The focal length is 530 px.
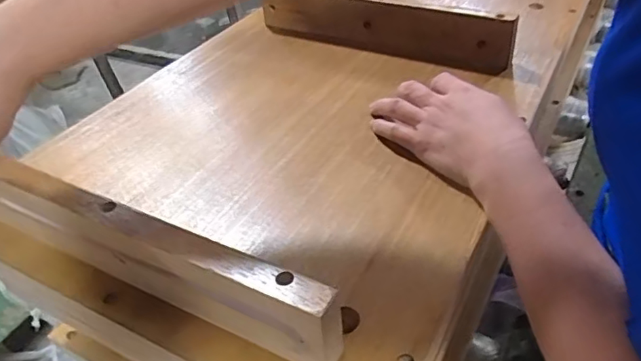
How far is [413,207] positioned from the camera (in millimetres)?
402

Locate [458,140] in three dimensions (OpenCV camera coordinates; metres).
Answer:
(0.109, -0.031, 0.411)

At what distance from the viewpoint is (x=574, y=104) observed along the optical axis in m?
0.792

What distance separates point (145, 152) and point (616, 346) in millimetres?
394

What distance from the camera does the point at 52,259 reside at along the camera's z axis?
382 millimetres

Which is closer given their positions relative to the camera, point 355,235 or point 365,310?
point 365,310

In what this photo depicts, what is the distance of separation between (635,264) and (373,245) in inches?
6.48

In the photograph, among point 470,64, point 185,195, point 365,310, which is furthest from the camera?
point 470,64

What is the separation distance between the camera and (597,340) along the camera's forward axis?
29.8 centimetres

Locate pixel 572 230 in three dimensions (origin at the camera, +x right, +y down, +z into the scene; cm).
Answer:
(16.3, 3.2, 33.7)

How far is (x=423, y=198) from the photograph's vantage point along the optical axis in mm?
409

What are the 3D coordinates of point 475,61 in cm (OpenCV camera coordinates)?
(16.6, -12.8, 55.8)

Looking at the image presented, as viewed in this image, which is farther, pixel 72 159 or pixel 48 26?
pixel 72 159

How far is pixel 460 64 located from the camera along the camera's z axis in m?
0.564

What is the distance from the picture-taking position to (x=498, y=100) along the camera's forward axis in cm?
41.5

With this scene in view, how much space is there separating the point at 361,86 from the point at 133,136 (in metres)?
0.229

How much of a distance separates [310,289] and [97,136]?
1.051ft

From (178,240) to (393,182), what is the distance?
0.182 m

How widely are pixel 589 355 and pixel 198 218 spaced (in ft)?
0.915

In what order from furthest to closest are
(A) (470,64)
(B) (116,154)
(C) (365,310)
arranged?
1. (A) (470,64)
2. (B) (116,154)
3. (C) (365,310)

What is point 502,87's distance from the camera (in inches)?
20.85

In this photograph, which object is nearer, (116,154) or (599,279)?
(599,279)

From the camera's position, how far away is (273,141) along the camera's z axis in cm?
48.2
